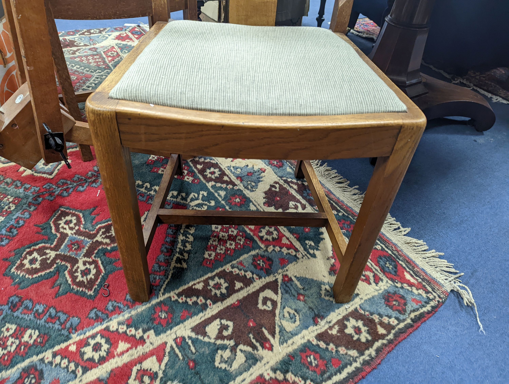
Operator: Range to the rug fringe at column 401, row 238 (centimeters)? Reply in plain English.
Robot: Roughly 74.6 cm.
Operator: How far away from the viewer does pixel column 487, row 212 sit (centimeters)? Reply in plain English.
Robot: Pixel column 487, row 212 sits about 83.1 cm away.
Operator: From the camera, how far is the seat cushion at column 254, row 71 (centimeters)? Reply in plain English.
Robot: I'd estimate 46.9 cm.
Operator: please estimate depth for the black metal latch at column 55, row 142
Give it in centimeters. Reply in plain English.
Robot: About 60.6 cm from the camera.
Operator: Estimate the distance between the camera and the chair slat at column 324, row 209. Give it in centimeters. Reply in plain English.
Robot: Looks like 67.5 cm.
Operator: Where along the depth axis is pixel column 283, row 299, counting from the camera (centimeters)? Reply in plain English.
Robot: Around 62.1 cm.
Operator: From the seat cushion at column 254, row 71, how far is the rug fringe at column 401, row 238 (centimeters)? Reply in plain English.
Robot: Close to 46.0 cm.
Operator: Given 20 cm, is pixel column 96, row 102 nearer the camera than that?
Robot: nope
